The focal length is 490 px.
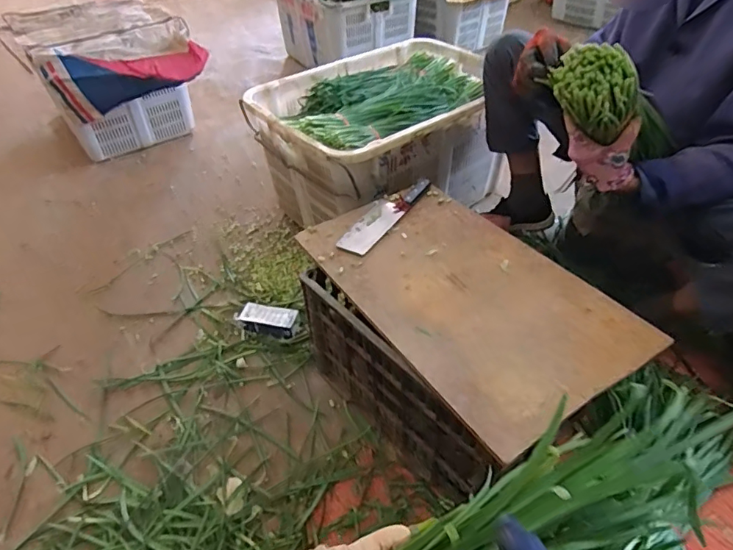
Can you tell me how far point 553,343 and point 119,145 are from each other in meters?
1.681

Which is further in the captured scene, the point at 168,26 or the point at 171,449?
the point at 168,26

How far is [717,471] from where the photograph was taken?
32.51 inches

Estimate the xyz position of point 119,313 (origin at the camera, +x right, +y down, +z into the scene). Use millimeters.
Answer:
(-622, 97, 1232)

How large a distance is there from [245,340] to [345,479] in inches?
16.02

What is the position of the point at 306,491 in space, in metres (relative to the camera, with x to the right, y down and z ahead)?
(-0.107, 0.384, 0.866)

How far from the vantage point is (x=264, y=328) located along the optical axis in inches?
45.19

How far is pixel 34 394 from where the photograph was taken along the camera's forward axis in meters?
1.047

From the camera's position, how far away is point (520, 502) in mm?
325

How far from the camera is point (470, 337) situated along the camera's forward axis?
29.47 inches

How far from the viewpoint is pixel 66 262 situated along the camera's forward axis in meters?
1.466

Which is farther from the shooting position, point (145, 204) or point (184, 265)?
point (145, 204)

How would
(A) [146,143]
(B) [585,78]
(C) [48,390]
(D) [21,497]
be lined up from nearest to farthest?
(B) [585,78], (D) [21,497], (C) [48,390], (A) [146,143]

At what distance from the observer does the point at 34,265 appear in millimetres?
1456

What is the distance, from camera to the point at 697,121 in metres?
0.870

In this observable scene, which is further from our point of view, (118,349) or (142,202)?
(142,202)

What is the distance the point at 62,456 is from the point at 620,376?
1.005 meters

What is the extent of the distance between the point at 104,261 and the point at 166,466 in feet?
2.550

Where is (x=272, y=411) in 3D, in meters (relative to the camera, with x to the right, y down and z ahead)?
(-0.191, 0.277, 0.995)

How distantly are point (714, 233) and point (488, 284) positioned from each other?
0.380 meters

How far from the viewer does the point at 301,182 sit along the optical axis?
4.020ft

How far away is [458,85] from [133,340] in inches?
43.51

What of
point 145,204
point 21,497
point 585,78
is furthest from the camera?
point 145,204
